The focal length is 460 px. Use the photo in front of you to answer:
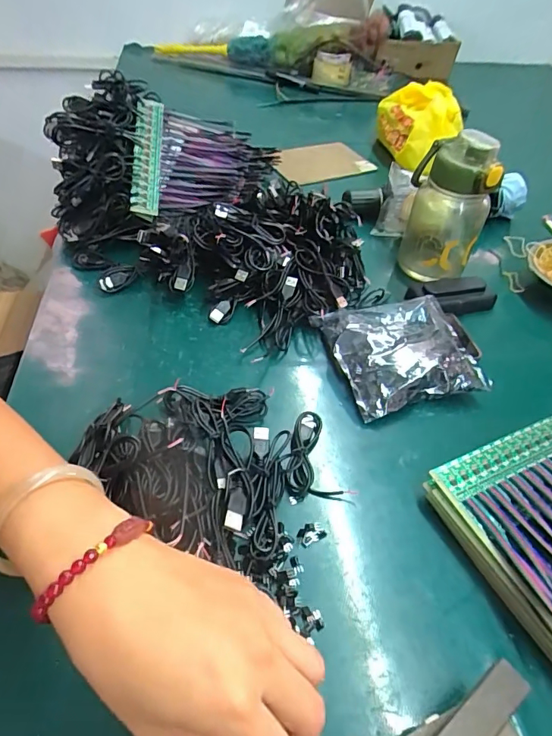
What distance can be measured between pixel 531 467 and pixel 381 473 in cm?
12.0

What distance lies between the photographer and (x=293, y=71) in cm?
101.4

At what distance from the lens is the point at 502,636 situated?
0.314m

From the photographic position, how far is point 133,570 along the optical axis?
0.679ft

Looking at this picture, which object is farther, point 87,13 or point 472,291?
point 87,13

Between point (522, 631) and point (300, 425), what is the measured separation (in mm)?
221

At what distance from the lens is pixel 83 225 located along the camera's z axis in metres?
0.552

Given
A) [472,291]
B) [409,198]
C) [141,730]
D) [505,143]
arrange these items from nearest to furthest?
[141,730], [472,291], [409,198], [505,143]

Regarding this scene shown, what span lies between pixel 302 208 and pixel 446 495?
364 millimetres

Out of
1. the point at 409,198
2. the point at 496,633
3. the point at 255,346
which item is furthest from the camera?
the point at 409,198

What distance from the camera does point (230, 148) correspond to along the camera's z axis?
24.81 inches

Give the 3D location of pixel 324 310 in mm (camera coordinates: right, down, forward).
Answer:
(52, -62, 492)

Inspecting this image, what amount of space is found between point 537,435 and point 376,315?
0.196 meters

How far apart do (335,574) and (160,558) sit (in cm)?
16.4

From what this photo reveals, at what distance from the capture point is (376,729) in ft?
0.897

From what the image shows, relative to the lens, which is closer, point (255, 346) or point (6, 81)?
point (255, 346)

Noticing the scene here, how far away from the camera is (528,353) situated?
51.5 cm

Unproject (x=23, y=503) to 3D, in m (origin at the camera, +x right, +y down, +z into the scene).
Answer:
(-0.119, 0.064, 0.216)

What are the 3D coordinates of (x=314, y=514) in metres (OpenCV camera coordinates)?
(0.030, 0.116, 0.364)

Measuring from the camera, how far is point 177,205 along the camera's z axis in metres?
0.572

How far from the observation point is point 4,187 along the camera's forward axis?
4.402 ft

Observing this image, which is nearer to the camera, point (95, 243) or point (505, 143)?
point (95, 243)

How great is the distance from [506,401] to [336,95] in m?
0.805
